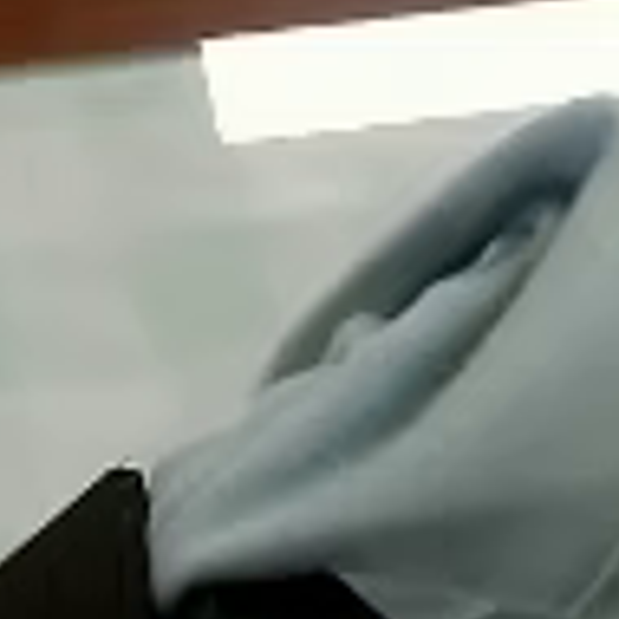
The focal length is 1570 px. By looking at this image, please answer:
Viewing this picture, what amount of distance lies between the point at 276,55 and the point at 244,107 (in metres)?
0.022

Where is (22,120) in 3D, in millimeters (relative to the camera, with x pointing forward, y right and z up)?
(426, -79, 52)

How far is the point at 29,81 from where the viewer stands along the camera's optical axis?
43.2cm

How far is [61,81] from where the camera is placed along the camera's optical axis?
43.5 cm

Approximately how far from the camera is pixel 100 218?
0.418 metres

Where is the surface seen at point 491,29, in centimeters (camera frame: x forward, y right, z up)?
(47.6, 5.5, 8.4)

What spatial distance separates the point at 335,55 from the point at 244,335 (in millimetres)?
98

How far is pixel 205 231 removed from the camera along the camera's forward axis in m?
0.422

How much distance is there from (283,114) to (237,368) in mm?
82

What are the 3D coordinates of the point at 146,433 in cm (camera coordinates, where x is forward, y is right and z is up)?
(39.1, -4.1, -3.1)

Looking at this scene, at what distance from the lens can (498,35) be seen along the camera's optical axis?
18.71 inches

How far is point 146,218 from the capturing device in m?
0.421

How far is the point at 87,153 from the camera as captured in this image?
16.77 inches

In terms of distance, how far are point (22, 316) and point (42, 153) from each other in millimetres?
50

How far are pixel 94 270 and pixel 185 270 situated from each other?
24mm

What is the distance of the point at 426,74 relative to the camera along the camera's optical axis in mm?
463

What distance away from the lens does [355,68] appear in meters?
0.458

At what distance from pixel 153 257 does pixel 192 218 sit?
0.055 ft
